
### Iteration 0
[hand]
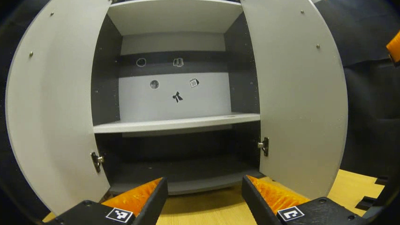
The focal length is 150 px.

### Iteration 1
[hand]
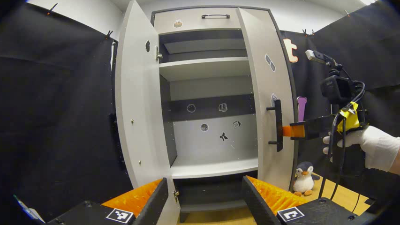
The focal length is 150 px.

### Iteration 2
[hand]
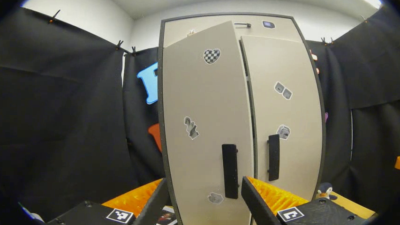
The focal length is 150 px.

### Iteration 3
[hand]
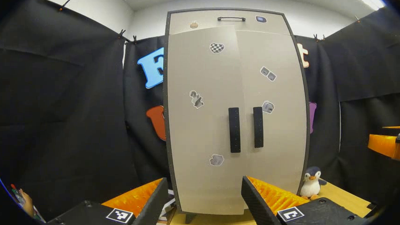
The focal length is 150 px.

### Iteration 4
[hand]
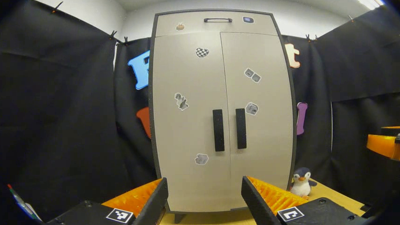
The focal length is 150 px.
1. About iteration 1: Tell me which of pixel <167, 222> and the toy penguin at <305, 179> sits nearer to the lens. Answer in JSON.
{"value": "pixel <167, 222>"}
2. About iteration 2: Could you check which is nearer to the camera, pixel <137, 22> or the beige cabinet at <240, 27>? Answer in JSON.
{"value": "beige cabinet at <240, 27>"}
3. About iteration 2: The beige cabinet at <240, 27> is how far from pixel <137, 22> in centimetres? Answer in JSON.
{"value_cm": 192.1}
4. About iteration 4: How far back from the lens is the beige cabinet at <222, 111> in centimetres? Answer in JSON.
{"value_cm": 46.3}
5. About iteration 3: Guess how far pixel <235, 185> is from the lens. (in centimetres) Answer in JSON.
{"value_cm": 44.3}
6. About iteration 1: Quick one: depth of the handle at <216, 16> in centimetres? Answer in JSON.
{"value_cm": 49.2}
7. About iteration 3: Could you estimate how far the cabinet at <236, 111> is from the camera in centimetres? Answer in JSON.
{"value_cm": 43.7}
